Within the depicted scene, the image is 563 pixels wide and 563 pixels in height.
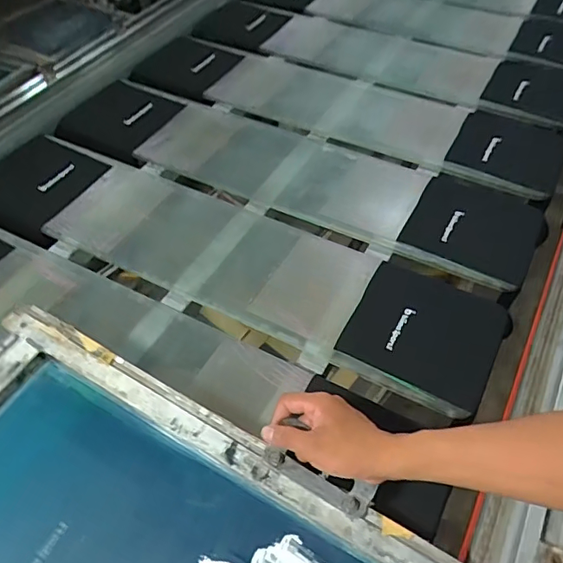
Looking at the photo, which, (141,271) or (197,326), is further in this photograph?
(141,271)

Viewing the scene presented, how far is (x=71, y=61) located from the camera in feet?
3.927

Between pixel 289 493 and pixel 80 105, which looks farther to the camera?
pixel 80 105

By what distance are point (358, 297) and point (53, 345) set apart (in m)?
0.408

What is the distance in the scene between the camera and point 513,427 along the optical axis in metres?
0.413

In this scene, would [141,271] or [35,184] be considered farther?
[35,184]

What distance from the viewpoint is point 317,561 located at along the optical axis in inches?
18.95

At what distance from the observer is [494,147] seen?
3.097 ft

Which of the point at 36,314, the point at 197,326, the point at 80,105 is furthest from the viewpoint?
the point at 80,105

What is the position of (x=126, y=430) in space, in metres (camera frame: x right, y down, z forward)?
(-0.168, 0.161, 0.537)

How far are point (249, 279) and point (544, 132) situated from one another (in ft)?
2.302

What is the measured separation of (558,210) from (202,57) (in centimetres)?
96.7

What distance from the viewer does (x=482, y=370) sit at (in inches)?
32.95

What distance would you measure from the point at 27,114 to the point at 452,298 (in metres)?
0.930

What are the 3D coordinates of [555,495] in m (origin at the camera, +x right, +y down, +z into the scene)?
(0.217, 0.169, 0.386)

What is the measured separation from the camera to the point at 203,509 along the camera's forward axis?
1.634ft

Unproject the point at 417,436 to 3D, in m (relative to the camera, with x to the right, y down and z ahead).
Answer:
(0.124, 0.141, 0.449)

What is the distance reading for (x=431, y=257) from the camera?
783mm

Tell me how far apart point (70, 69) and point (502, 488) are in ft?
4.013

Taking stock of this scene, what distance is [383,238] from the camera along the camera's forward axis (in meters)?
0.808

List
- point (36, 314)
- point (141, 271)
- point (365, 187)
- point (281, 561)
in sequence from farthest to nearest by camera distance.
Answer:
point (365, 187)
point (141, 271)
point (36, 314)
point (281, 561)

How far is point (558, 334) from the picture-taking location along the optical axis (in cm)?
66.3

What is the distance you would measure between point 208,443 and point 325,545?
0.513ft
